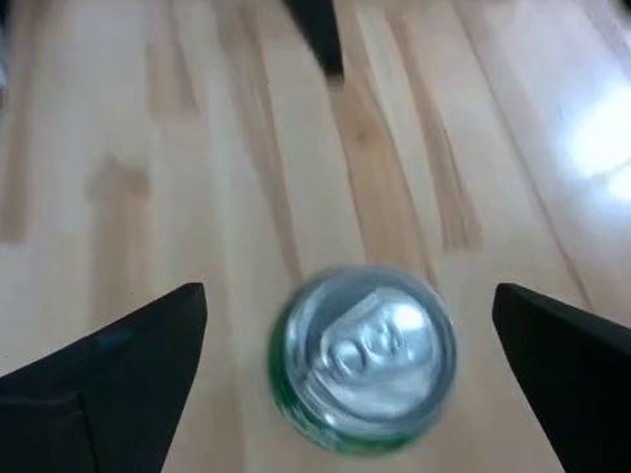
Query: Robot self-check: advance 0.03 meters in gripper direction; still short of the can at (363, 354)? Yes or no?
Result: No.
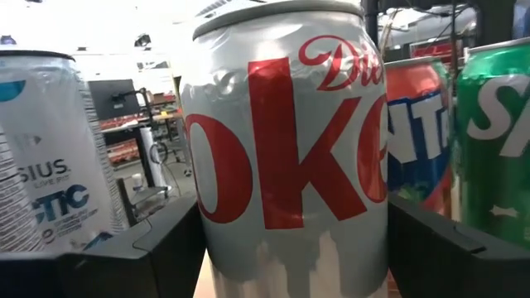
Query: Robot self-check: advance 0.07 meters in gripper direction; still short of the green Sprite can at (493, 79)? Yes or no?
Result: No.
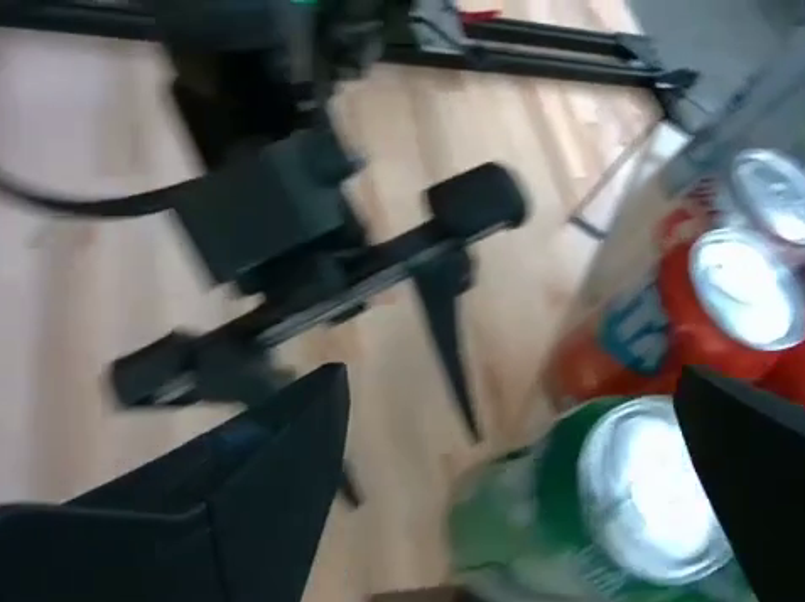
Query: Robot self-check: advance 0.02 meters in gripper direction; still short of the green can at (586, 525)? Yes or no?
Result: Yes.
